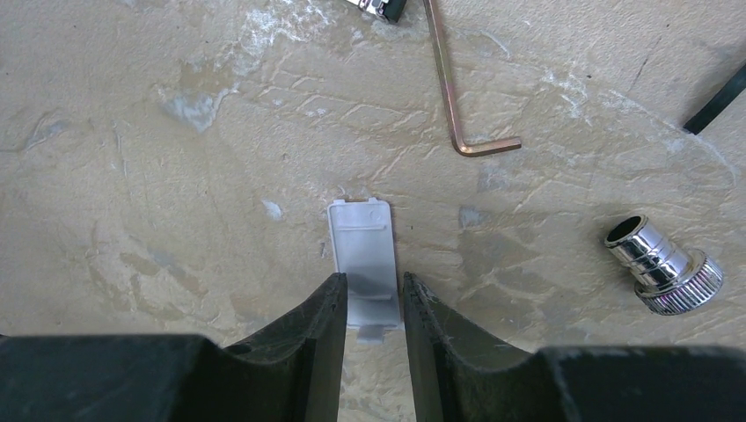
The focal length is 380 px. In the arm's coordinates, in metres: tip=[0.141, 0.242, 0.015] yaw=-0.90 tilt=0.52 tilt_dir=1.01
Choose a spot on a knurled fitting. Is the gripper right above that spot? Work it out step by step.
Knurled fitting: at (676, 274)
Going straight down, the gripper lands at: (377, 277)
Gap right in the picture: about 0.096 m
Gap up in the picture: about 0.018 m
Picture right, in the arm's axes = (cos(yaw), sin(yaw)) = (cos(-0.90), sin(-0.90)) = (0.622, -0.783)
Picture up, in the arm's axes = (-sin(yaw), cos(yaw)) = (0.783, 0.622)
Move = gap right * picture right + gap up * picture up = 0.096 * (0.622, -0.783) + 0.018 * (0.783, 0.622) = (0.074, -0.064) m
Target = tip + move = (0.141, 0.242) + (0.074, -0.064) = (0.215, 0.178) m
Length of the move = sqrt(0.074^2 + (-0.064)^2) = 0.098 m
Lined up (within 0.02 m)? 0.098 >= 0.02, so no
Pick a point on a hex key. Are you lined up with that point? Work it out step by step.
Hex key: at (498, 145)
Going straight down, the gripper lands at: (377, 277)
Gap right in the picture: about 0.041 m
Gap up in the picture: about 0.055 m
Picture right, in the arm's axes = (cos(yaw), sin(yaw)) = (cos(-0.90), sin(-0.90)) = (0.622, -0.783)
Picture up, in the arm's axes = (-sin(yaw), cos(yaw)) = (0.783, 0.622)
Move = gap right * picture right + gap up * picture up = 0.041 * (0.622, -0.783) + 0.055 * (0.783, 0.622) = (0.069, 0.002) m
Target = tip + move = (0.141, 0.242) + (0.069, 0.002) = (0.210, 0.244) m
Length of the move = sqrt(0.069^2 + 0.002^2) = 0.069 m
Lined up (within 0.02 m)? 0.069 >= 0.02, so no
